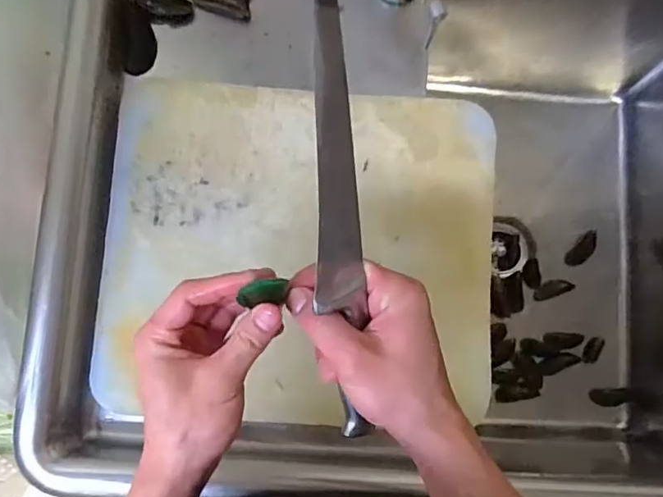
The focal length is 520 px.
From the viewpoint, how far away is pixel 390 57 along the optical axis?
619 mm

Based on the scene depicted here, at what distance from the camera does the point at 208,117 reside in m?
0.559

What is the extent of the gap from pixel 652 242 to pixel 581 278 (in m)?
0.132

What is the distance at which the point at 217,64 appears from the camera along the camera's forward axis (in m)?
0.605

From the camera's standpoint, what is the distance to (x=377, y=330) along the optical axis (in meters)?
0.319

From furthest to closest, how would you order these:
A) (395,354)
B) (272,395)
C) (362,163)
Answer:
(362,163)
(272,395)
(395,354)

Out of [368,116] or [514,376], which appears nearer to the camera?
[368,116]

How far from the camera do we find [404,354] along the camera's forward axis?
0.309 metres

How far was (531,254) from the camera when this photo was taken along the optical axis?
3.084 ft

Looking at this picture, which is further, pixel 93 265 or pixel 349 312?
pixel 93 265

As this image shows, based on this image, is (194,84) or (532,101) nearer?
(194,84)

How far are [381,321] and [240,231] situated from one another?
267mm

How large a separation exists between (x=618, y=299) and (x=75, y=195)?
84.6cm

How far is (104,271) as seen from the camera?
517 mm

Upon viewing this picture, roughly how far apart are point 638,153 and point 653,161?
0.117 feet

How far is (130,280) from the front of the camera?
1.696 feet

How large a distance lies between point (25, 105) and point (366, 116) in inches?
13.47

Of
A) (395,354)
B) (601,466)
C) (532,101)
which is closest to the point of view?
(395,354)

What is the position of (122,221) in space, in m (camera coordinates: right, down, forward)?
(-0.210, -0.027, 0.526)

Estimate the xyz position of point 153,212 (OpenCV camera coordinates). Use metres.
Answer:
(-0.180, -0.036, 0.532)

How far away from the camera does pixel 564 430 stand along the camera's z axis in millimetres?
913

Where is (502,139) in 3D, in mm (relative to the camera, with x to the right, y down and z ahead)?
(319, -201, 1005)

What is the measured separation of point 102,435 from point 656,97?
98.1cm
